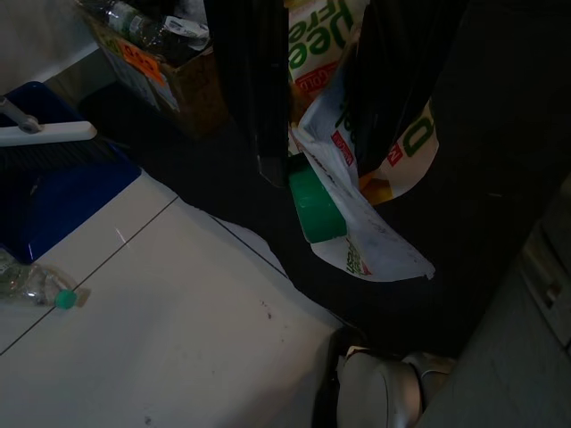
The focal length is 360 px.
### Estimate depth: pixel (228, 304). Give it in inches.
23.1 inches or so.

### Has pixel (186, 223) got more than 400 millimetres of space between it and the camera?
yes

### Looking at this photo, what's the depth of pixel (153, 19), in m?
The depth is 0.641 metres.

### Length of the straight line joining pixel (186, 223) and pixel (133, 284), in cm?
It comes to 14.0 centimetres.

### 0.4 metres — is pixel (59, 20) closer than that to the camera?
no

